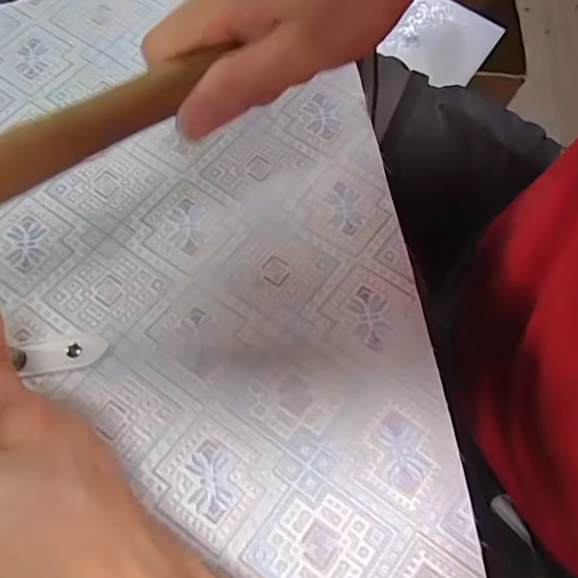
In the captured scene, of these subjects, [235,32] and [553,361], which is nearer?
[235,32]

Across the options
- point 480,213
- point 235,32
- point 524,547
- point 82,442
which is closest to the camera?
point 235,32

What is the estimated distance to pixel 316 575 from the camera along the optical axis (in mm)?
305

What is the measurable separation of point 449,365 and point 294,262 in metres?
0.219

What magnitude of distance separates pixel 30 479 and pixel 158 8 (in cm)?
32.7

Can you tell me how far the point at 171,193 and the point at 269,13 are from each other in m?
0.169

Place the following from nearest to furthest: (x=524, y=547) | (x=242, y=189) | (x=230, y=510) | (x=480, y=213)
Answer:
(x=230, y=510) < (x=242, y=189) < (x=524, y=547) < (x=480, y=213)

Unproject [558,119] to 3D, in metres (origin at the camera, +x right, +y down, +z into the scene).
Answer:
(0.705, -0.448, 1.386)

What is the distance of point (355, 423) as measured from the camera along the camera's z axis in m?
0.322

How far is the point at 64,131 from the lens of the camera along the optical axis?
0.199 metres

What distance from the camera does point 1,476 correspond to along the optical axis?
22.6 centimetres

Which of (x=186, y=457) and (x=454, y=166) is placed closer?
(x=186, y=457)

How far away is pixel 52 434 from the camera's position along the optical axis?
24.6cm

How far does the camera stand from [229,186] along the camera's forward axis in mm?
357

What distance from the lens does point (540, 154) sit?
0.510m

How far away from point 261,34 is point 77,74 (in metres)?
0.216

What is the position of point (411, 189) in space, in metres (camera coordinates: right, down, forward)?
(0.114, -0.095, 0.501)

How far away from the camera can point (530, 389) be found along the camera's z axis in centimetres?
36.4

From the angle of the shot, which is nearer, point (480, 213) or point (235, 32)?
point (235, 32)

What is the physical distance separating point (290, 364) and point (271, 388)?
0.056 ft

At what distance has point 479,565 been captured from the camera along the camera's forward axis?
0.312 metres

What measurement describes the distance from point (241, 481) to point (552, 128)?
1.394 meters

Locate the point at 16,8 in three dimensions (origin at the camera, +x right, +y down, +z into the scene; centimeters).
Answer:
(-20.9, -21.5, 38.2)
